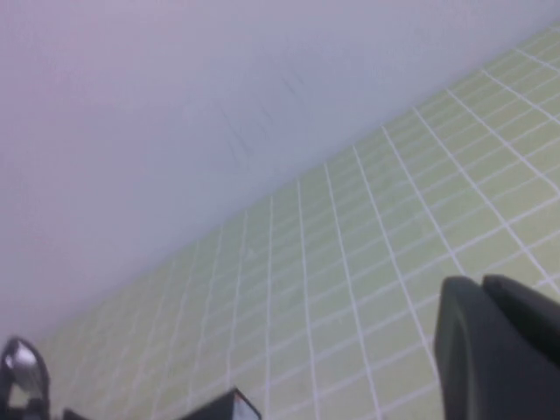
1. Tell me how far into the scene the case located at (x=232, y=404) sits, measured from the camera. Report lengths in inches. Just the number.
16.9
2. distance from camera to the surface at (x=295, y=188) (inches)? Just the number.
32.6
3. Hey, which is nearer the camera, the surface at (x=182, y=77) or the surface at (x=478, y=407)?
surface at (x=478, y=407)
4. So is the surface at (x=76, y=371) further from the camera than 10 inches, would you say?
yes
